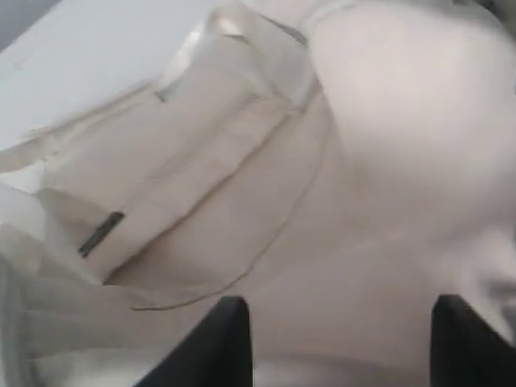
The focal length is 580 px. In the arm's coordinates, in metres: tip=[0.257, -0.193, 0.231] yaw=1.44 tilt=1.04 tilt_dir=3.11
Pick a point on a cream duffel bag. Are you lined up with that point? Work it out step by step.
Cream duffel bag: at (403, 161)
Where the gripper would land, going straight down: below the image
Error right in the image ≈ 0.015 m
Error up in the image ≈ 0.162 m
Image right, in the arm's axes = (cos(yaw), sin(yaw)) = (cos(1.44), sin(1.44)) = (0.130, 0.991)
Image up, in the arm's axes = (-sin(yaw), cos(yaw)) = (-0.991, 0.130)
Move = error right × image right + error up × image up = 0.015 × (0.130, 0.991) + 0.162 × (-0.991, 0.130) = (-0.159, 0.036) m
Goal = tip + move = (0.257, -0.193) + (-0.159, 0.036) = (0.098, -0.157) m
Length of the move = √((-0.159)² + 0.036²) = 0.163 m
Lined up (within 0.02 m)? 0.163 ≥ 0.02, so no
